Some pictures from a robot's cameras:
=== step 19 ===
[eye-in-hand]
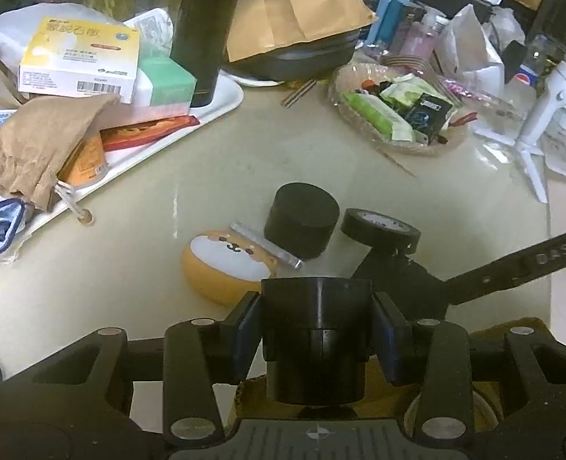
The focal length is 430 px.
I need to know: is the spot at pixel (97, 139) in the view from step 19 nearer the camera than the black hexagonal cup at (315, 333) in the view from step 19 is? No.
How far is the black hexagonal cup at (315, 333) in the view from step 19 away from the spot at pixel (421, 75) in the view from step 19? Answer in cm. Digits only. 67.0
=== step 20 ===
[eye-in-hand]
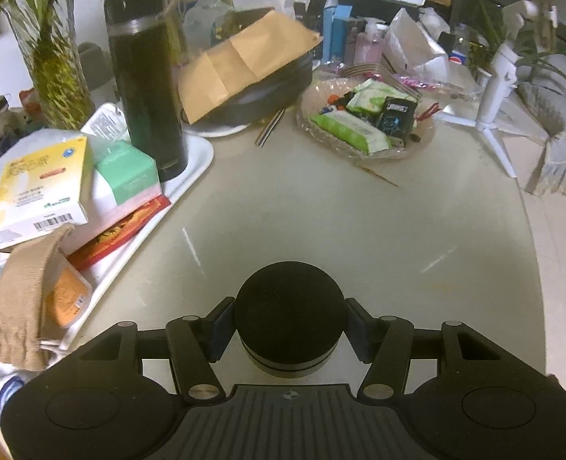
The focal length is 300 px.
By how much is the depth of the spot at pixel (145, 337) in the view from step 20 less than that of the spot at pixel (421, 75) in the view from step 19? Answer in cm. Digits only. 59.2
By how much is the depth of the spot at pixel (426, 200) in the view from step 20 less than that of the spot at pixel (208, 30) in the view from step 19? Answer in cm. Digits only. 9.8
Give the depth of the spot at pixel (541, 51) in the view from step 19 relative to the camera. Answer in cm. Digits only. 107.6
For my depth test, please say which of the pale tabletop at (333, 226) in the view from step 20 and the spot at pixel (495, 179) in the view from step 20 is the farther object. spot at pixel (495, 179) in the view from step 20
